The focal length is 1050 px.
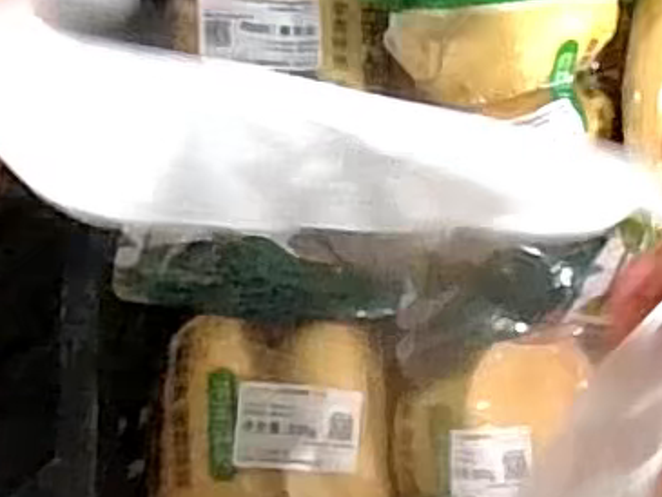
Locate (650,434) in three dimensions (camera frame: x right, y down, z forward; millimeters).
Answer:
(110, 65, 352)

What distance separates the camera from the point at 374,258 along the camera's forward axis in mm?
576

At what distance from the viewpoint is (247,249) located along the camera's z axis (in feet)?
1.82

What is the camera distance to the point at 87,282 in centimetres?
49.4

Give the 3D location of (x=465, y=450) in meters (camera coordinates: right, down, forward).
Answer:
(0.066, 0.099, 0.514)

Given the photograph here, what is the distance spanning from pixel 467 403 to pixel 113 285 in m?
0.17

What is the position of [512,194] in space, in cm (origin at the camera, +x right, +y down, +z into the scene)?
(6.1, -1.8, 35.3)

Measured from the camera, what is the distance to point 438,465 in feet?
1.76

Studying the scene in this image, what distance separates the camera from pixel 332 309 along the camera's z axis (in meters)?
0.57

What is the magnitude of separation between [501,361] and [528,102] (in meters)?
0.13

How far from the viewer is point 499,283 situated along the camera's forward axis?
1.821ft

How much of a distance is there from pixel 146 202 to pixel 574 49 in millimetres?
273

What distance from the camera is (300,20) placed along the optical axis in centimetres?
56.0

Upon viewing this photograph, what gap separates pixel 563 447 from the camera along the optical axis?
14.48 inches

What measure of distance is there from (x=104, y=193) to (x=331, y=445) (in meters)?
0.23

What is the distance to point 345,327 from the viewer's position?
0.55 m

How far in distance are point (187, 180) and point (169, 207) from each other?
0.034ft
